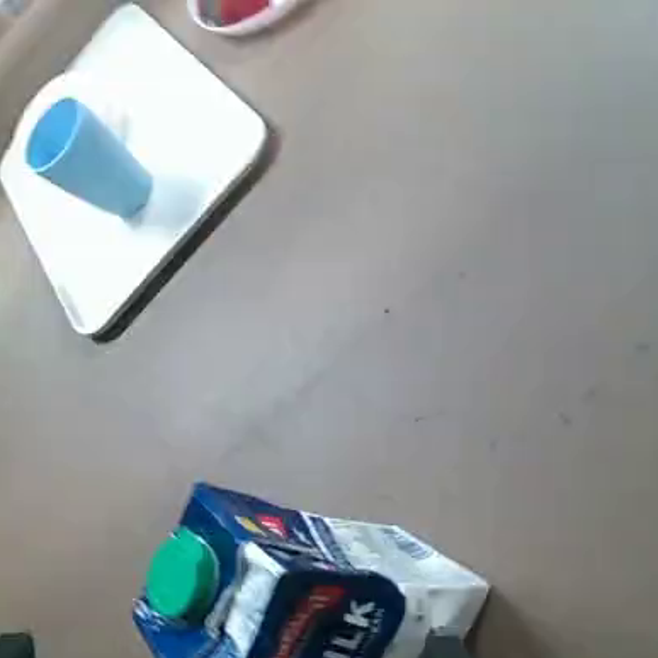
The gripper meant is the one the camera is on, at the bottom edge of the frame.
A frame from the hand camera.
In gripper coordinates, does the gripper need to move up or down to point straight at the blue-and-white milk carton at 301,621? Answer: down
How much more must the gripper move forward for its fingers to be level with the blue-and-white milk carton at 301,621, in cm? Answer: around 8.3 cm
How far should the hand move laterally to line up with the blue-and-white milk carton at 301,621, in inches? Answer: 0.8 in right
